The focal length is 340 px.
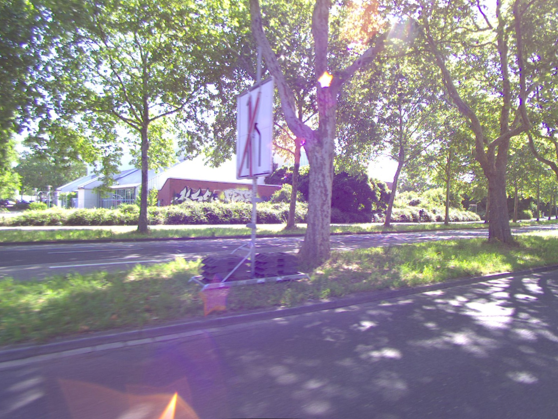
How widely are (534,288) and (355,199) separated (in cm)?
3312

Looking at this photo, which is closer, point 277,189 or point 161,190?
point 161,190

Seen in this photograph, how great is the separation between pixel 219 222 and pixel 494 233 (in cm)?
1632

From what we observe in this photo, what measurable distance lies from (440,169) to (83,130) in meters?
40.7

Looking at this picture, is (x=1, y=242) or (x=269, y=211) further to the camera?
(x=269, y=211)

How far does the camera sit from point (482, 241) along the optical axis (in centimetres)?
1320

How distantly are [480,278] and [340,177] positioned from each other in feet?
104

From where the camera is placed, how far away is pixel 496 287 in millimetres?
6690

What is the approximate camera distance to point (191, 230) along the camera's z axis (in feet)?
60.6

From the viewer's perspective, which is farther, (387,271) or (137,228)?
(137,228)

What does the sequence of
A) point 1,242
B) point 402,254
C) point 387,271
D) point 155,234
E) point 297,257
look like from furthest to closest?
point 155,234, point 1,242, point 402,254, point 297,257, point 387,271

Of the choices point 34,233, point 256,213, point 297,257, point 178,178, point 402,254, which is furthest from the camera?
point 178,178

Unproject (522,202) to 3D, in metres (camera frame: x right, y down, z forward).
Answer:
(53.72, -1.46, 78.11)

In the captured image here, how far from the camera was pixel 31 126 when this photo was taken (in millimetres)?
17333

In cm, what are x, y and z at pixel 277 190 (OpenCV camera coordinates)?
(-23, -207, 3829)

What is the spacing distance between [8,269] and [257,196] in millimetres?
32919

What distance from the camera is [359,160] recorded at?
104ft

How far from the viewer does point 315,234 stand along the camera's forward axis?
27.0 feet

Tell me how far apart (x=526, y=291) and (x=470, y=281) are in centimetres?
93

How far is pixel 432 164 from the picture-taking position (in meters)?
39.6

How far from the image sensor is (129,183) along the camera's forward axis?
35.7m

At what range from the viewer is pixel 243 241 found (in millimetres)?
13678

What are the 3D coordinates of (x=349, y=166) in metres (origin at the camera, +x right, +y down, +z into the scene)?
(6.47, -3.79, 31.98)
